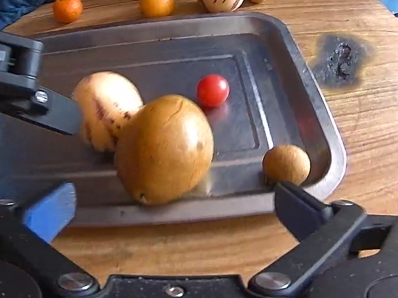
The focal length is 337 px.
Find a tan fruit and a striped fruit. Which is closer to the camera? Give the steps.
Tan fruit: pixel (166, 148), depth ~ 17.6 cm
Striped fruit: pixel (105, 108), depth ~ 20.3 cm
Comparison: 17.6 < 20.3
Closer to the camera: tan fruit
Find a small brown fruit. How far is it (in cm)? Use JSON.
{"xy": [286, 164], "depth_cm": 18.9}
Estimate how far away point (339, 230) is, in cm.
7.3
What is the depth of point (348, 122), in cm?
22.7
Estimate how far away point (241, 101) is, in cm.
25.3
